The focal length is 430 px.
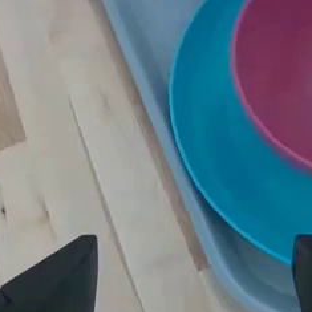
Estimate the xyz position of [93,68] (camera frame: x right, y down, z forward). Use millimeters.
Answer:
(-51, -71, 358)

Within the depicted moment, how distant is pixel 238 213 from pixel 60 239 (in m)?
0.130

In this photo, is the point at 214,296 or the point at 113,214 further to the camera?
the point at 113,214

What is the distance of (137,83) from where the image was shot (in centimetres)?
32.2

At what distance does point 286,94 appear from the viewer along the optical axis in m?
0.295

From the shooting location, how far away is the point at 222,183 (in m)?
0.292

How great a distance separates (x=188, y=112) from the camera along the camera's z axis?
0.997ft

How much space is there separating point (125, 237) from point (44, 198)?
0.071 metres

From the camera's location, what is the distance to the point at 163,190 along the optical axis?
0.312 m

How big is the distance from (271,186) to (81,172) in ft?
0.459

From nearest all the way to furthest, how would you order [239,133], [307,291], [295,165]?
[307,291]
[295,165]
[239,133]

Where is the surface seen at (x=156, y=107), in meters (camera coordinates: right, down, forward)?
(0.000, -0.034, 0.310)

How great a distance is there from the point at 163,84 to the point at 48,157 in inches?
4.16

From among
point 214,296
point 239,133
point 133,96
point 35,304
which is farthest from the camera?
point 133,96

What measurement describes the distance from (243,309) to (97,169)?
145mm

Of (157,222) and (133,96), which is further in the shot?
(133,96)

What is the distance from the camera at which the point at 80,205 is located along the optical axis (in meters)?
0.319

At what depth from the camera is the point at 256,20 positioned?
26.6 cm

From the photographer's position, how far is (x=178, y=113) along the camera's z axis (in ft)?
0.967

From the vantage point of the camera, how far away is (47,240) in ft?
1.031

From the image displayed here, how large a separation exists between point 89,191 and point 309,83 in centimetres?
17.5

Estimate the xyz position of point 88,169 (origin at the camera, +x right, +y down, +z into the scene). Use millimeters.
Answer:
(-51, 10, 328)
